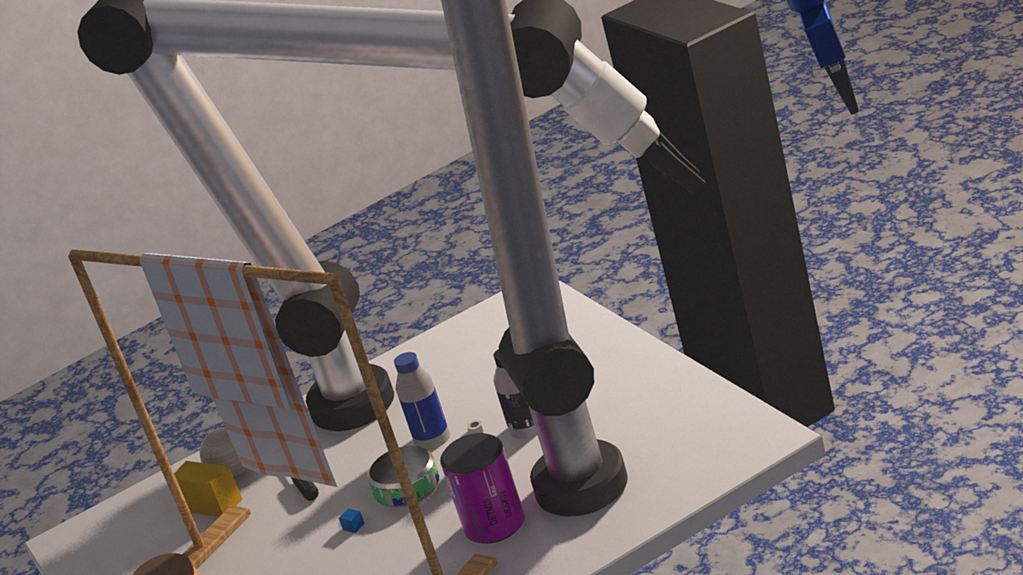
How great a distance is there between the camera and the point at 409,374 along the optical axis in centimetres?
218.0

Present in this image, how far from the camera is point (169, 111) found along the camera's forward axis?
2.127 m

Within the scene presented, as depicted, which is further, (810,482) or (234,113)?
(234,113)

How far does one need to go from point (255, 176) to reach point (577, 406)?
0.528m

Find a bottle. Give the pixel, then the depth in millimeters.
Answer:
(419, 402), 2189 millimeters

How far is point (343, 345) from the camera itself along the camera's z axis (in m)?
2.283

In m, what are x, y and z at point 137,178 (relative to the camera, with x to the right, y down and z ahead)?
(-0.996, -0.291, 4.675)

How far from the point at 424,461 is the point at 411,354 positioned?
139mm

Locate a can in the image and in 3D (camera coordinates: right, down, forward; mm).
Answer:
[482,488], at (-33, 227, 1981)

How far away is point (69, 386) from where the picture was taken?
15.129 ft

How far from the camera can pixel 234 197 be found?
2178 millimetres

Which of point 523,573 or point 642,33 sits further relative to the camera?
point 642,33

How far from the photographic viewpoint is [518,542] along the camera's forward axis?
79.19 inches

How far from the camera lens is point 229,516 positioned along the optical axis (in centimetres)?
218.8

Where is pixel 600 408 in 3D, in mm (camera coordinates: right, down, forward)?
(112, 152, 2206)

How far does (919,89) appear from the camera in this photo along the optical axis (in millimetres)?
4837

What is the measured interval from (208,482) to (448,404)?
330 mm

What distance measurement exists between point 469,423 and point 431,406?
6.2 centimetres

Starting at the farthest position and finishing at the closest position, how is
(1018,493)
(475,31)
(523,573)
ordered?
(1018,493) → (523,573) → (475,31)
